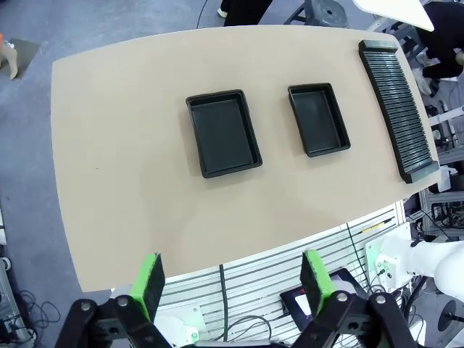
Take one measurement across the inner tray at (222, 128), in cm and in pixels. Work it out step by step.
Real span ≈ 18.9 cm
Edges: (215, 93), (233, 172)
Span in pixels = sqrt((233 - 215)^2 + (172 - 93)^2) = 81 px
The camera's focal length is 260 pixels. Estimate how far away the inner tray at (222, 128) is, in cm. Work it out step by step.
Depth = focal length * real span / span in pixels = 260 * 18.9 / 81 = 60.7 cm
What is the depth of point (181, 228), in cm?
56.6
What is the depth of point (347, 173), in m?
0.667
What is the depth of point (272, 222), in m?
0.610
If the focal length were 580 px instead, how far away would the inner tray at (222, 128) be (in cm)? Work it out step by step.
Depth = focal length * real span / span in pixels = 580 * 18.9 / 81 = 135.3 cm
